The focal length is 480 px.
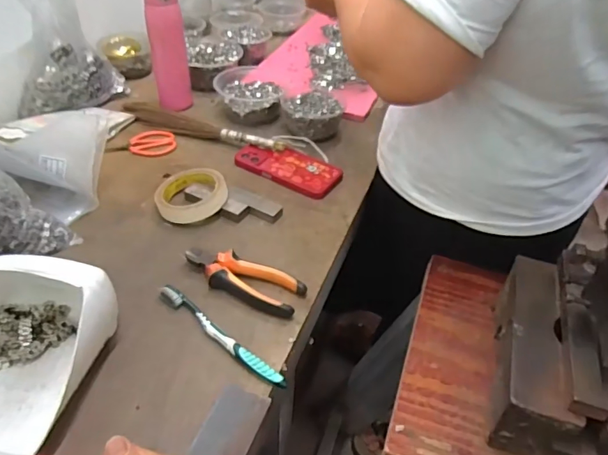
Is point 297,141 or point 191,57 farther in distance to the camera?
point 191,57

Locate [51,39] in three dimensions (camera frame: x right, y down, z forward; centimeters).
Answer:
(-40.3, -30.1, 75.8)

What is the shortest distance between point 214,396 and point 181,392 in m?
0.035

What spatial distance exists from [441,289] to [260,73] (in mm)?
581

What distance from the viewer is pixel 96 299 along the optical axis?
1.501ft

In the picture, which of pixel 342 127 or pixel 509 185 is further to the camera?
pixel 342 127

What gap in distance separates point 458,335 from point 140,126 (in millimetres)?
594

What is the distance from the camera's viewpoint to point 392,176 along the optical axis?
26.34 inches

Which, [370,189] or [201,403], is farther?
[370,189]

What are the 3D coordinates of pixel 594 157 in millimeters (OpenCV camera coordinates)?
(348, -84, 576)

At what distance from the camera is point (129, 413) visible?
0.456 m

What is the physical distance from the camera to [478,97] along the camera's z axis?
1.703 feet

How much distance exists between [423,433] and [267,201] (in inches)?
13.88

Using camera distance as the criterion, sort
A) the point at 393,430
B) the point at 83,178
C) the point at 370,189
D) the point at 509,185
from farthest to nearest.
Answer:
the point at 370,189 > the point at 83,178 > the point at 509,185 > the point at 393,430

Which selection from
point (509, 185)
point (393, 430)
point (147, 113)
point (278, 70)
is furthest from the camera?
point (278, 70)

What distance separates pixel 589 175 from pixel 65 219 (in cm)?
66.5

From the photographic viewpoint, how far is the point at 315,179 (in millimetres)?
722

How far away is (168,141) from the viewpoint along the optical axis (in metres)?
0.795

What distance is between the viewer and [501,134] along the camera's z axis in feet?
1.724

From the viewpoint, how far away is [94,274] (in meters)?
0.470

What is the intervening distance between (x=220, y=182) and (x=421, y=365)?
353 mm

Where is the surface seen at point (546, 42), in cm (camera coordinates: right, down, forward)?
(21.7, -16.6, 42.6)

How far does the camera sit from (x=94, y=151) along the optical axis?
2.076 ft
